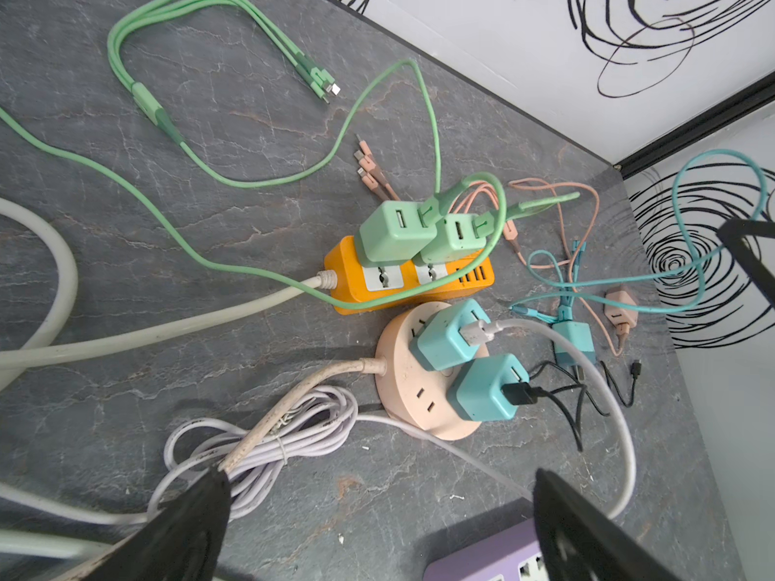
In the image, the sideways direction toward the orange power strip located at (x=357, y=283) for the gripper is left.
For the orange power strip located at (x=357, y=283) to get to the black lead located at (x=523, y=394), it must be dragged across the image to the right.
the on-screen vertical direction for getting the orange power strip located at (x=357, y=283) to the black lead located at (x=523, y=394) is down
